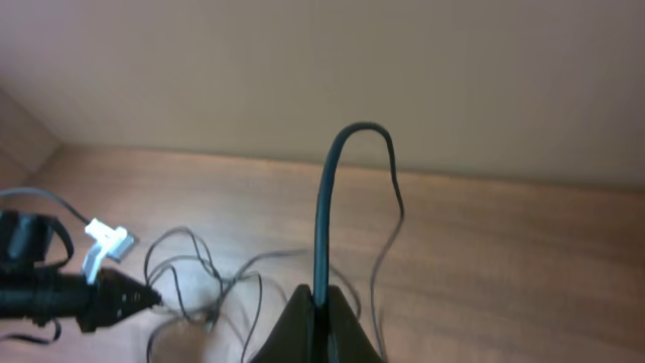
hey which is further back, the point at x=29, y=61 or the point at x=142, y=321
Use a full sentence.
Between the point at x=29, y=61 and the point at x=142, y=321, the greater distance from the camera belongs to the point at x=29, y=61.
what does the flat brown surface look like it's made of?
it looks like it's made of wood.
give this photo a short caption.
dark cables on a brown surface by a plain wall
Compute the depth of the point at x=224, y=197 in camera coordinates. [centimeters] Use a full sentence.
The camera sees the point at x=224, y=197 at a depth of 68.7cm.
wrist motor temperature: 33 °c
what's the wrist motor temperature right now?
the wrist motor is at 33 °c.
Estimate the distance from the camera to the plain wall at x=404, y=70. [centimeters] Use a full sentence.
The plain wall at x=404, y=70 is at a depth of 47.3cm.
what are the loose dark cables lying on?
the brown wooden-looking surface
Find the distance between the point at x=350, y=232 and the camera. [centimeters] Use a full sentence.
The estimated depth of the point at x=350, y=232 from the camera is 57.9cm.
